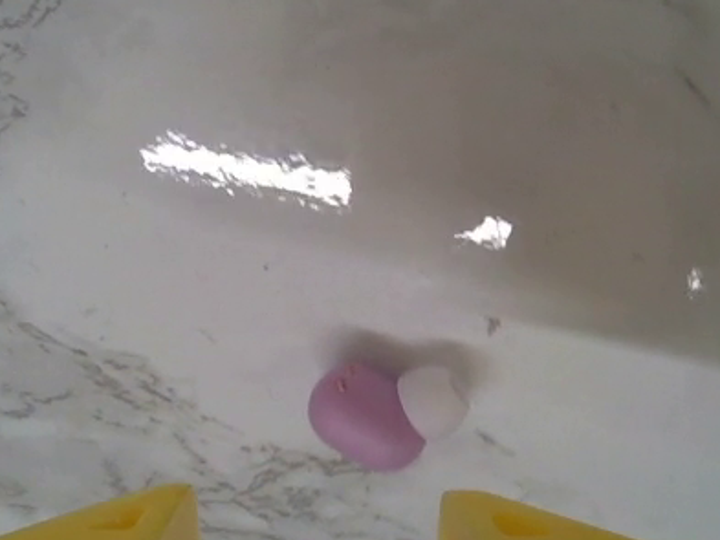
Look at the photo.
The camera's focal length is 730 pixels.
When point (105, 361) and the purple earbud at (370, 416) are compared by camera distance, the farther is point (105, 361).
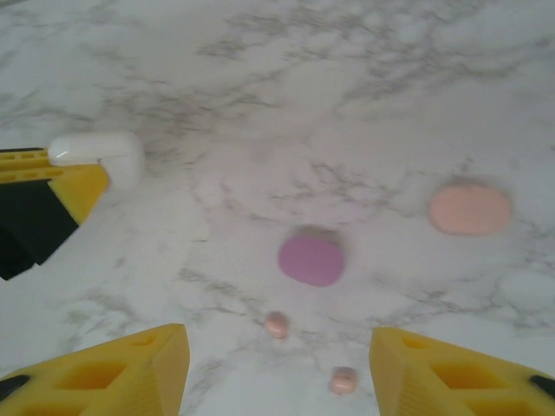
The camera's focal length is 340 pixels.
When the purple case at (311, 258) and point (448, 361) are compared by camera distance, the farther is the purple case at (311, 258).
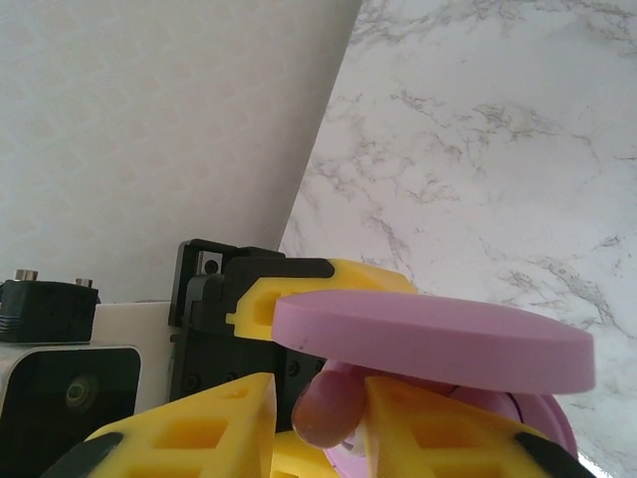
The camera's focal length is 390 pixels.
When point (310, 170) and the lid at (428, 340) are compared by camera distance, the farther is point (310, 170).
